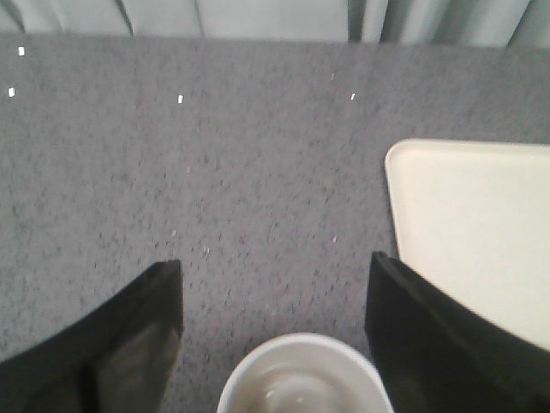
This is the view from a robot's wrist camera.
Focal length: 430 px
Work out whether the spot at x=10, y=142 or the spot at x=41, y=331 is the more distant one.
A) the spot at x=10, y=142
B) the spot at x=41, y=331
A) the spot at x=10, y=142

Measure the spot at x=41, y=331 to the spot at x=37, y=186, straight line.
A) 0.200 m
B) 0.142 m
B) 0.142 m

What's the range from the camera to the spot at x=352, y=13?
A) 0.538 m
B) 0.862 m
C) 1.381 m
A) 0.538 m

Guess how far the spot at x=78, y=37 is from the lens.
A) 1.284 m
B) 0.535 m
C) 0.345 m
D) 0.829 m
B) 0.535 m

